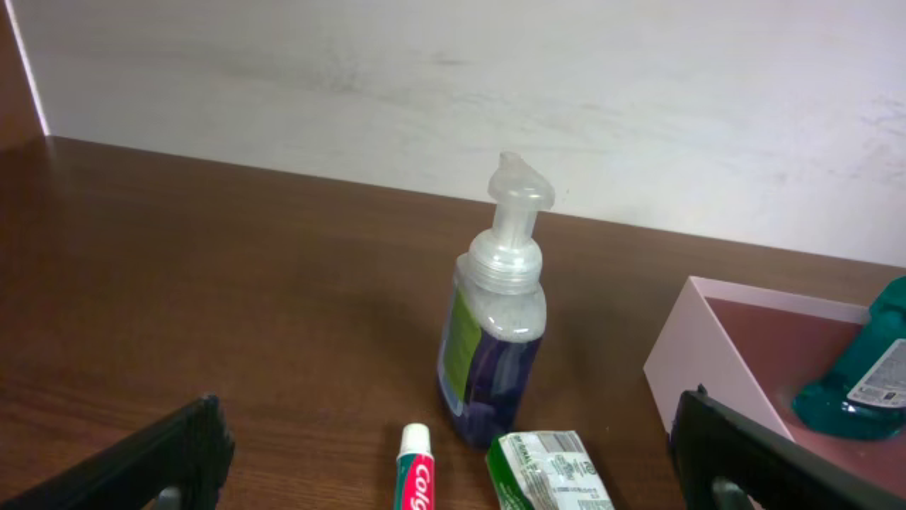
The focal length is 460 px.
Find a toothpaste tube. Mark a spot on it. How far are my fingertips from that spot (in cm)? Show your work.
Where the fingertips would meet: at (450, 419), depth ≈ 9.5 cm
Toothpaste tube: at (414, 459), depth ≈ 25.0 cm
Ahead = object depth - fingertip depth = 25.0 - 9.5 = 15.5 cm
Right of the fingertips ≈ -2.1 cm
Down from the fingertips ≈ 7.7 cm
Total distance = sqrt(ahead^2 + right^2 + down^2) = sqrt(15.5^2 + (-2.1)^2 + 7.7^2) = 17.4 cm
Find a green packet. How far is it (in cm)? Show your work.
Location: (545, 479)
Edges: (490, 470), (595, 470)
Size in pixels = 595 - 490 = 105 px
True size ≈ 5.7 cm
Depth = focal length * true size / size in pixels = 460 * 5.7 / 105 = 25.0 cm
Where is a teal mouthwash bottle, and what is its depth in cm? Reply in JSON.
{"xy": [851, 404], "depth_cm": 32.2}
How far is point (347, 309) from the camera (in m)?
0.390
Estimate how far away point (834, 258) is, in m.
0.640
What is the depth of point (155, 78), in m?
0.573
